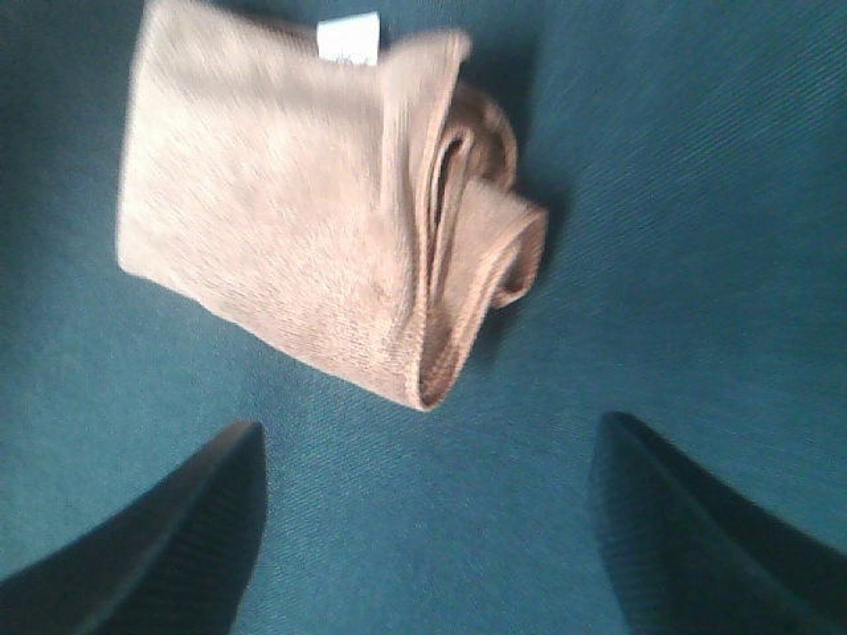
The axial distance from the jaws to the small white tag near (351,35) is 0.180 m.
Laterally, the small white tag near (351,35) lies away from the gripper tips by 0.025 m to the left.
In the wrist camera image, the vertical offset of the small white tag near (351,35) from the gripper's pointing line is 0.074 m up.
